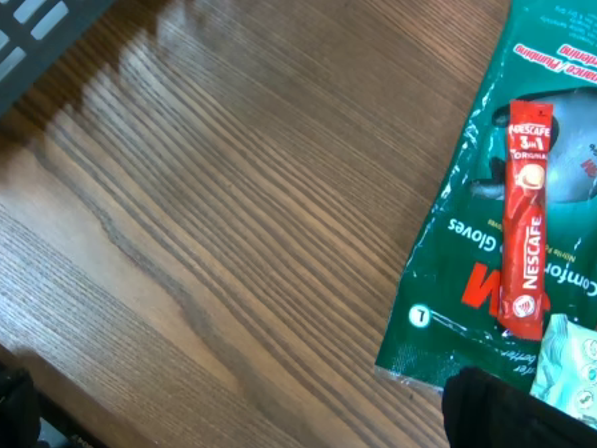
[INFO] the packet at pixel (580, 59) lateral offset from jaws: 0.222 m to the right
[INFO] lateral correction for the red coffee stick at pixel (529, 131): 0.185 m to the right
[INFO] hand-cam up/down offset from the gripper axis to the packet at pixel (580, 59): 0.054 m up
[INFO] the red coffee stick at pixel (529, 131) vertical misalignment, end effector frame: 0.011 m up
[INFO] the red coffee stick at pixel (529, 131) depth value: 0.281 m
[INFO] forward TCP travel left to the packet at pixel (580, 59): 0.240 m
